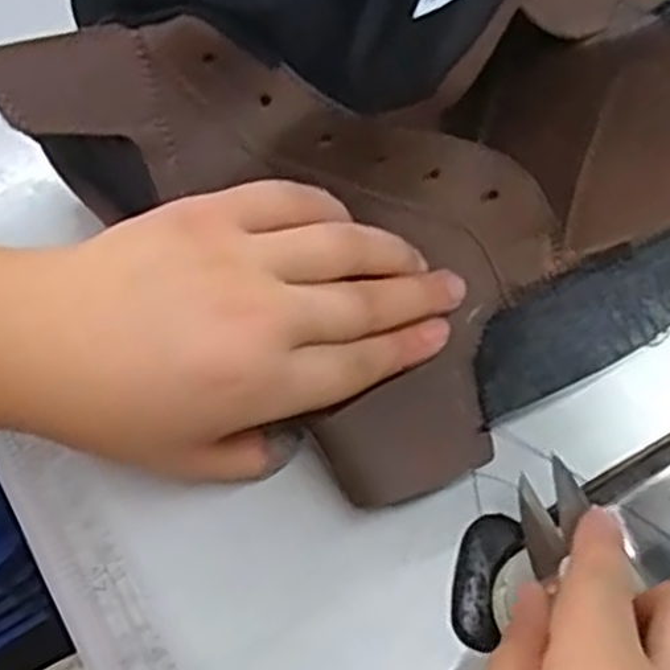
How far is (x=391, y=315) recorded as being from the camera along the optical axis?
1.048 feet

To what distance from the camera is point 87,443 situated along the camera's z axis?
304 mm

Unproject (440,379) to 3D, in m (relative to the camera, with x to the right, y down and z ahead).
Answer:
(0.038, 0.016, 0.338)

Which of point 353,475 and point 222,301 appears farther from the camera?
point 353,475

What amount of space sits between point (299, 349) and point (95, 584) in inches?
4.54

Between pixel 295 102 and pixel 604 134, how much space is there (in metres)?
0.105

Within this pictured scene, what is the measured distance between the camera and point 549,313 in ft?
1.152

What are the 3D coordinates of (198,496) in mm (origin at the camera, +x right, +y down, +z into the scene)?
(-48, 57, 344)

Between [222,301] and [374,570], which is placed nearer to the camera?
[222,301]

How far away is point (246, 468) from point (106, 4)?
0.541 ft

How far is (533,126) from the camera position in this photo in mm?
337

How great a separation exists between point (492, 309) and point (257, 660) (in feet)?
0.479

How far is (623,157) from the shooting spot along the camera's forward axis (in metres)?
0.320

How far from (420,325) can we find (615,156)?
0.291 ft

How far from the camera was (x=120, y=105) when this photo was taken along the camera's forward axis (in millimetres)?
319

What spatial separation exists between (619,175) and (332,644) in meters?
0.187

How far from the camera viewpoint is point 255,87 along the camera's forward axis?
1.034ft

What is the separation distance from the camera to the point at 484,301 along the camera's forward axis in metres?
0.350

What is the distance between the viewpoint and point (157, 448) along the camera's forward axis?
1.007 ft

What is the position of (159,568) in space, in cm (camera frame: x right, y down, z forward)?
(-6.0, 8.0, 33.6)

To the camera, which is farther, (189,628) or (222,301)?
(189,628)
